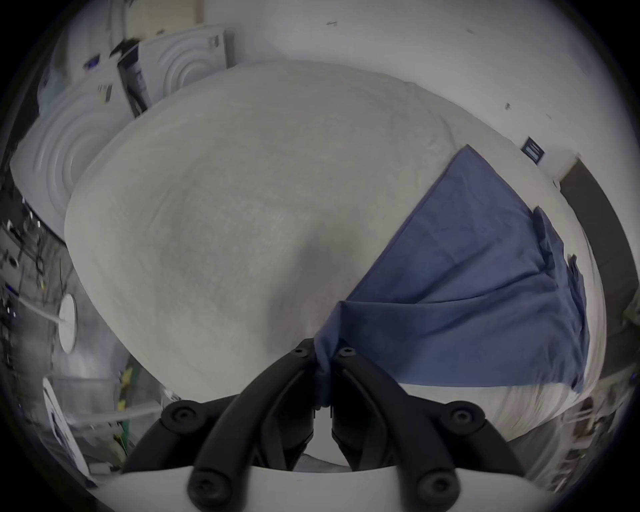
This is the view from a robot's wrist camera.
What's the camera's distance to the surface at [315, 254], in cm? 15.7
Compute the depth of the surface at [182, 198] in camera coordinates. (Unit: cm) 17.4
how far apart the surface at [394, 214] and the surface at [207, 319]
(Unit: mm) 197
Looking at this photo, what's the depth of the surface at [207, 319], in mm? 129
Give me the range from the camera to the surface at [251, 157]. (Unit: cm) 20.4
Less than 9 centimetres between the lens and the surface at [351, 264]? Nope
